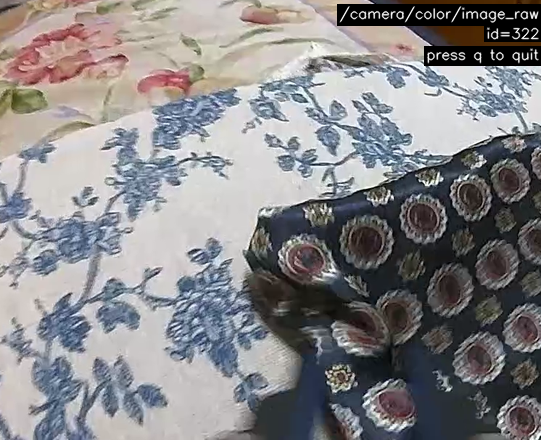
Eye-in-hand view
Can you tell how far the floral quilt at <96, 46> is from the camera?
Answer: 82.6 centimeters.
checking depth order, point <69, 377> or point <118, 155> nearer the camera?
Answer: Point <69, 377>.
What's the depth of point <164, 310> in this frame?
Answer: 14.1 centimeters.
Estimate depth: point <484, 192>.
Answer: 13.4 centimeters.
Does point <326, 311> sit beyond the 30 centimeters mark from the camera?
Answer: No.
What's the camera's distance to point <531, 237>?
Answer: 13.3 centimeters.
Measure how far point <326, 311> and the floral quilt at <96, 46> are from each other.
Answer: 88.9 centimeters.
